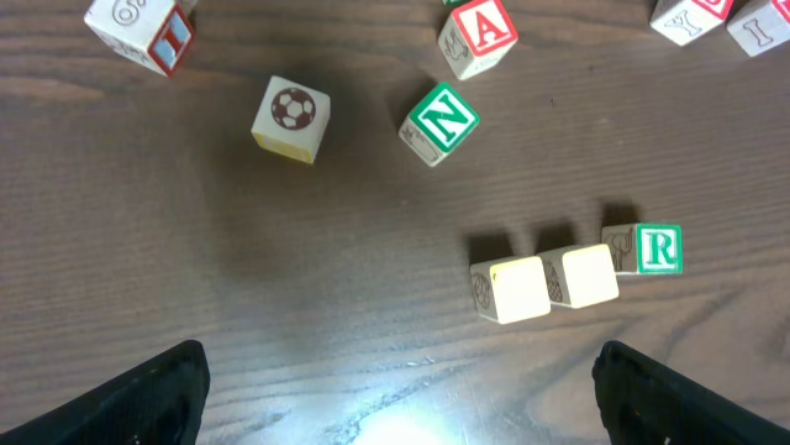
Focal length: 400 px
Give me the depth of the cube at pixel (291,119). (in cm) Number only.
19.4

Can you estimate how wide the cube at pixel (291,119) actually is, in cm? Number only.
3.2

